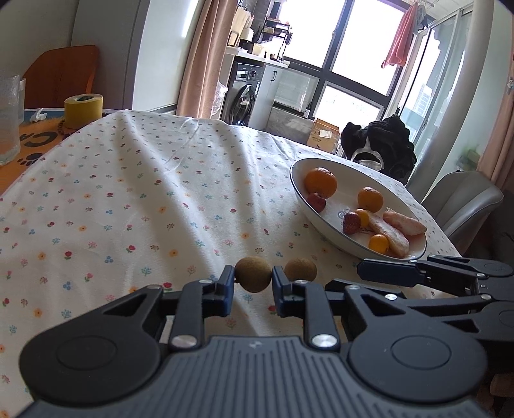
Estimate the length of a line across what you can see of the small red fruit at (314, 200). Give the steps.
Physical size ≈ 2.5 cm
Edges: (308, 195), (324, 208)
Size in the image = √((324 − 308)² + (208 − 195)²) = 21 px
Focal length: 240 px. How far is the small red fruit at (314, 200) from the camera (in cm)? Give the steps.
Depth = focal length × physical size / size in the image = 240 × 2.5 / 21 = 28.6 cm
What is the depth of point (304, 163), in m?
0.33
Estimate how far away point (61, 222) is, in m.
0.17
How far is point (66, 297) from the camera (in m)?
0.12
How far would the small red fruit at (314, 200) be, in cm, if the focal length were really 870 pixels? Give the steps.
Depth = focal length × physical size / size in the image = 870 × 2.5 / 21 = 103.6 cm
